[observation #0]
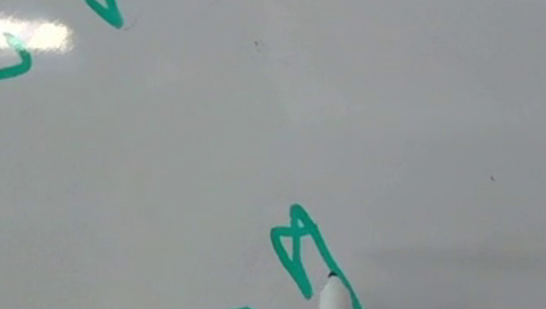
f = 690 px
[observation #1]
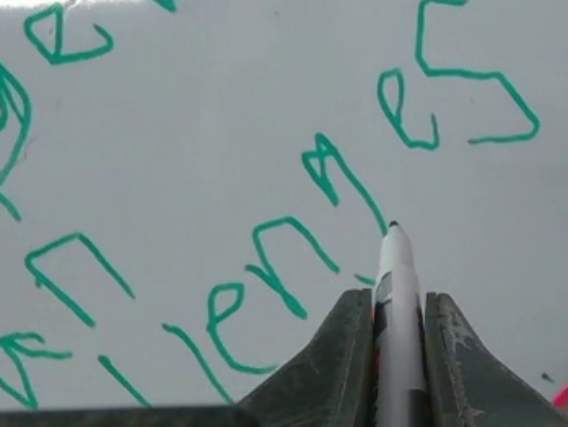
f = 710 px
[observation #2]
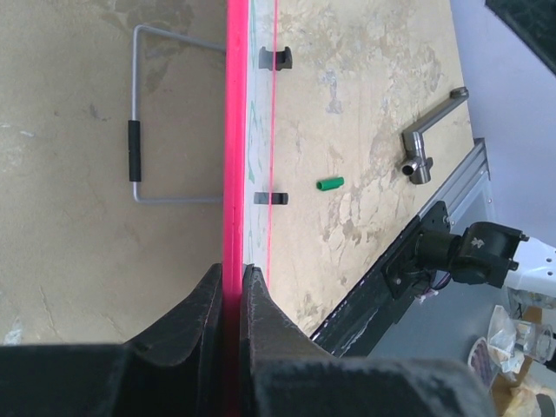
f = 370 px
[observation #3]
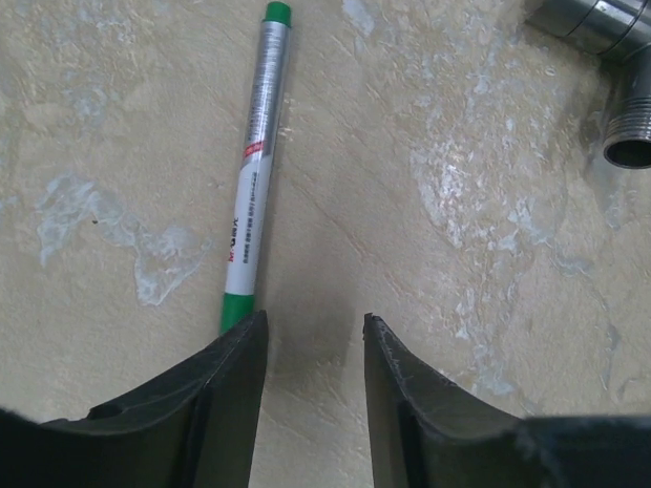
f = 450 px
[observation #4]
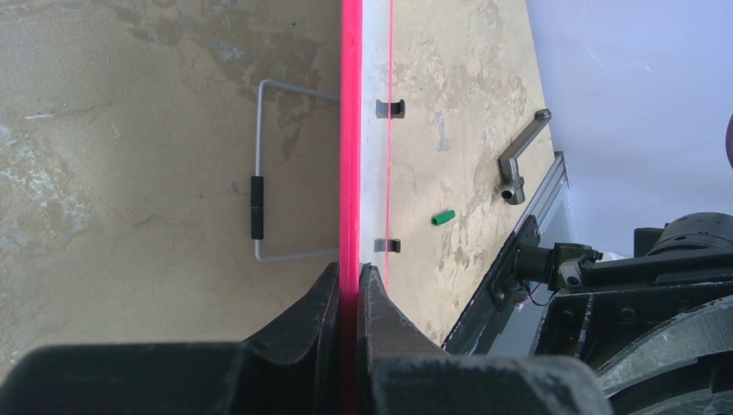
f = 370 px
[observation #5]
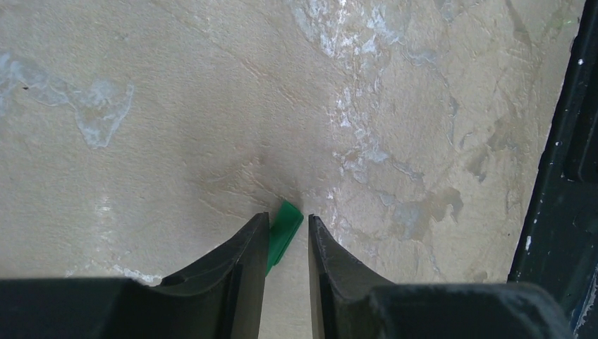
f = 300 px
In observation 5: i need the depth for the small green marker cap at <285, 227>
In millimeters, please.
approx. 158 millimeters
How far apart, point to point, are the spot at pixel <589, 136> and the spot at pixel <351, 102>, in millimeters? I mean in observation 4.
approx. 803 millimeters
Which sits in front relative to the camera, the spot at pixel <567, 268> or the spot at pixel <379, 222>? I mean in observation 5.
the spot at pixel <379, 222>
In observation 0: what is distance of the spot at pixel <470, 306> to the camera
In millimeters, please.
approx. 221 millimeters
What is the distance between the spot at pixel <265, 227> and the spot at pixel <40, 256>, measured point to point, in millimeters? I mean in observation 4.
approx. 151 millimeters
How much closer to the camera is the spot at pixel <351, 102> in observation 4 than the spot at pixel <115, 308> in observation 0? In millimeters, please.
102 millimeters
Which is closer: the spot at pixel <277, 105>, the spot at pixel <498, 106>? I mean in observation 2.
the spot at pixel <277, 105>
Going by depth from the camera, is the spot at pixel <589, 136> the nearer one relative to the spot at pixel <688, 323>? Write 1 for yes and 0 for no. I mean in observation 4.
0
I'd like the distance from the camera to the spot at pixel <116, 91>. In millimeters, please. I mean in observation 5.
approx. 130 millimeters
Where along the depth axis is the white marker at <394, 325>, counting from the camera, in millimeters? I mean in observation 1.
approx. 121 millimeters
